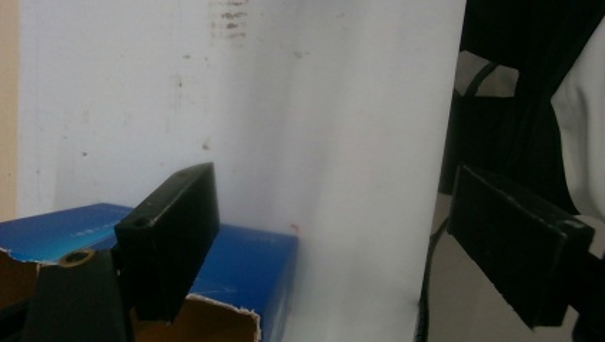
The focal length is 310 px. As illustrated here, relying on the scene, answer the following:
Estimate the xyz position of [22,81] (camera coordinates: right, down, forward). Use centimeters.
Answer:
(-34.0, -10.8, 37.2)

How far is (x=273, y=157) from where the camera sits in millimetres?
340

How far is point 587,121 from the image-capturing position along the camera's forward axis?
1.209ft

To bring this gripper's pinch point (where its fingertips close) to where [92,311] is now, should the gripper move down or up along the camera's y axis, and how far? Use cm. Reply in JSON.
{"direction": "down", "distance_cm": 1.8}

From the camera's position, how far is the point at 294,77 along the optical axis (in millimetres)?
330

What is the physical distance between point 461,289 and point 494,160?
2.254 feet

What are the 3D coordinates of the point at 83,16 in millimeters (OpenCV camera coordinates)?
(-254, -179, 355)

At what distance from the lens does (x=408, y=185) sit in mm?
324

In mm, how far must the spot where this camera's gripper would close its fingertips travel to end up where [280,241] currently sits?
221

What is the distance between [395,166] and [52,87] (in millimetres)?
411

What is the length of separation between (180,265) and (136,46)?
0.350m

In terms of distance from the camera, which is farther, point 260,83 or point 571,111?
point 571,111

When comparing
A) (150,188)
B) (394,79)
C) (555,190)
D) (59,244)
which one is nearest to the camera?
(59,244)

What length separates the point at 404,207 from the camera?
327 mm

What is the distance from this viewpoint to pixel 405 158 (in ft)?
1.058

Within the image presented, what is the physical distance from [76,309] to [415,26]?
0.344 m

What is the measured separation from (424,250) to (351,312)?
0.347ft

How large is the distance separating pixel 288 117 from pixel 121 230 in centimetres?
27.4

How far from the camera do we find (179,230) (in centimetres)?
8.4

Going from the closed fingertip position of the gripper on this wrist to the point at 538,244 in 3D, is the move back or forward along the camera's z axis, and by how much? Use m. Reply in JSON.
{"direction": "back", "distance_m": 0.044}

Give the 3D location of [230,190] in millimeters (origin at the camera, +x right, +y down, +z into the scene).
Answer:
(-81, 21, 349)

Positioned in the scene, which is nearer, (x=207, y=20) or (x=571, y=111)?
(x=207, y=20)

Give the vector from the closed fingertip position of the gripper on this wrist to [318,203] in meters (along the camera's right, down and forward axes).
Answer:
(0.008, 0.027, 0.224)

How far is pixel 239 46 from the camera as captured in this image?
33.5 cm

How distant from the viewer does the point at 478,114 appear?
0.447m

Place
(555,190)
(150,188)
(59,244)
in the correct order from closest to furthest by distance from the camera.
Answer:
(59,244), (150,188), (555,190)

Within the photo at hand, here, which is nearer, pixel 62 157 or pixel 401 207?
pixel 401 207
